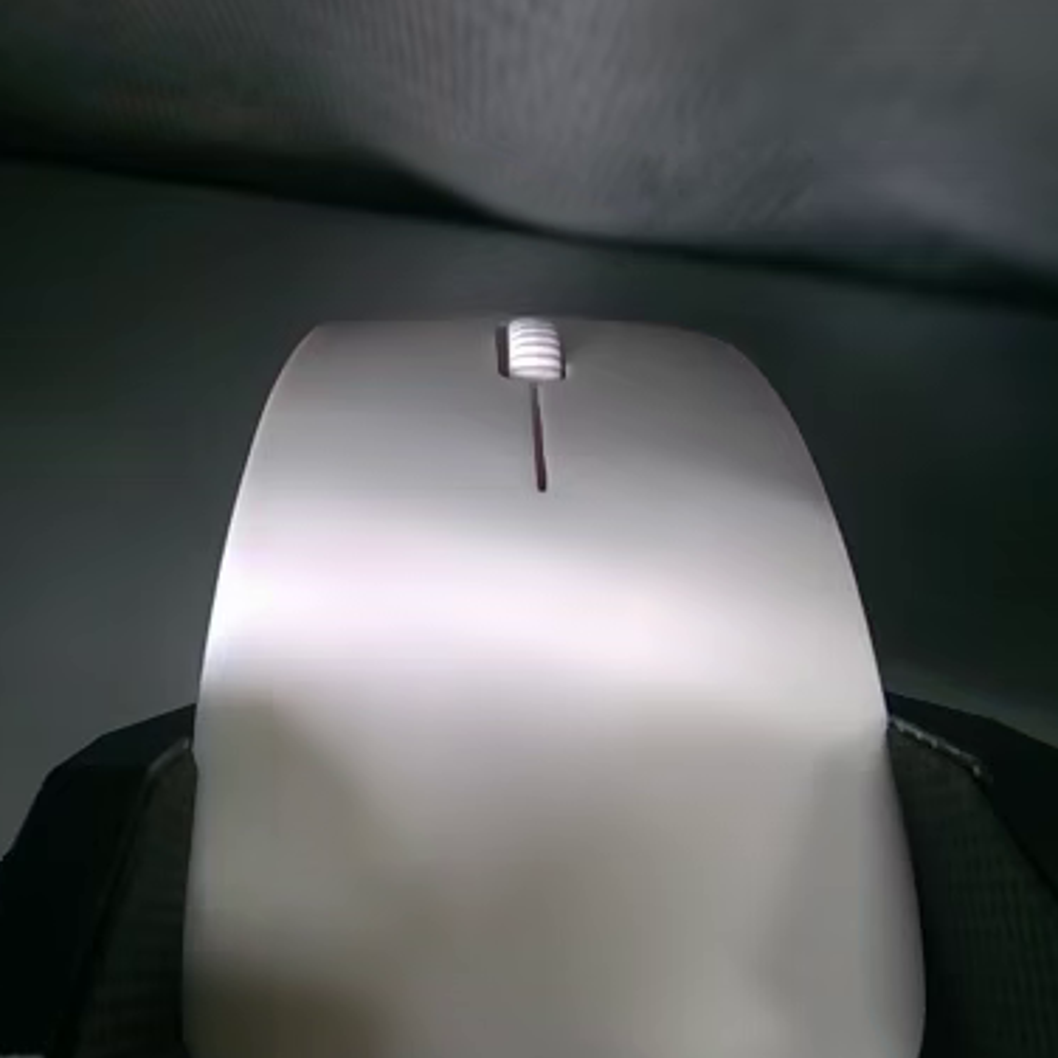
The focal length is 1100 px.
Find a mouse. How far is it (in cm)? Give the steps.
Pixel: (555, 946)
Edges: (198, 775), (887, 775)
Apparent span = 887 − 198 = 689 px
True span ≈ 5.3 cm
Depth = focal length × true span ÷ apparent span = 1100 × 5.3 ÷ 689 = 8.5 cm
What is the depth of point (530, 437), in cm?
10.4
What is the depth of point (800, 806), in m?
0.081
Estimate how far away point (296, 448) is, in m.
0.103
